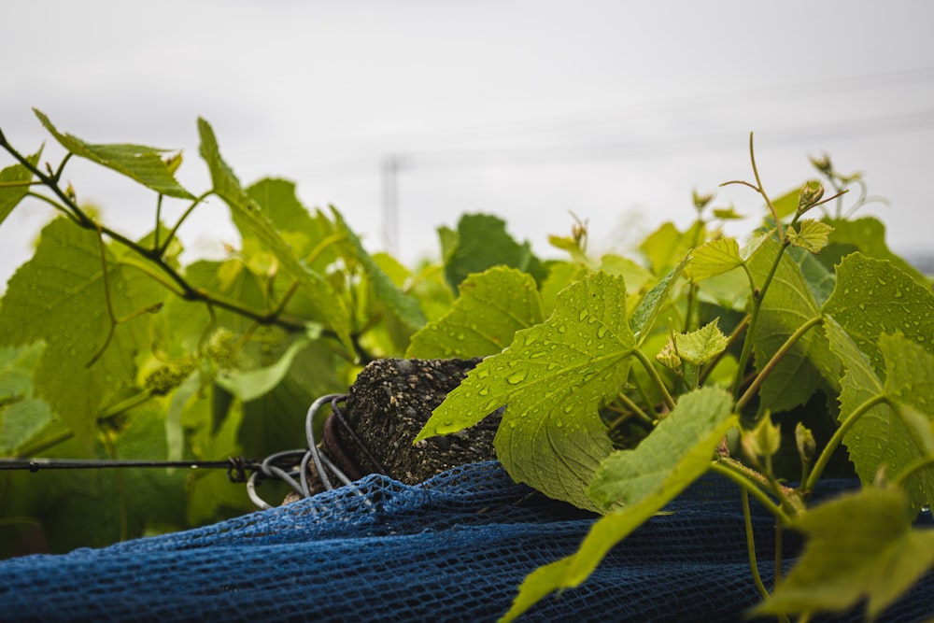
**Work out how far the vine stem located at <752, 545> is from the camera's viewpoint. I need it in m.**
Around 0.599 meters.

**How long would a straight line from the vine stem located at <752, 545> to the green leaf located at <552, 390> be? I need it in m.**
Around 0.122 meters.

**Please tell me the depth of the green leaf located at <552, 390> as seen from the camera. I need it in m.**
Around 0.639 meters.

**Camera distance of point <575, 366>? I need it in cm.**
Around 63.4 centimeters.

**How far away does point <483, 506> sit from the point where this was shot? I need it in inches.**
Around 26.5 inches.

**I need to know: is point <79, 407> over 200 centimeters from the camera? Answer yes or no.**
No.

